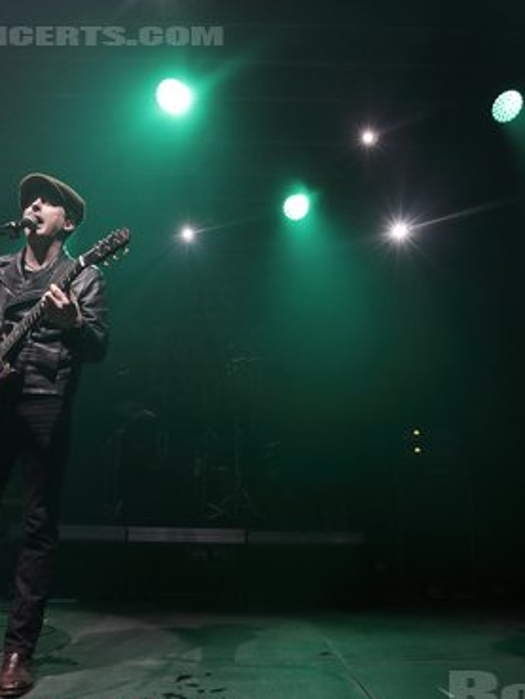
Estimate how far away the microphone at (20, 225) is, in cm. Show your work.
Edges: (5, 233), (35, 218)
Actual size parallel to the image plane ≈ 14.0 cm
Size in the image = √((35 − 5)² + (233 − 218)²) = 34 px
Focal length ≈ 610 px
Depth = focal length × actual size ÷ size in the image = 610 × 14.0 ÷ 34 = 251.2 cm
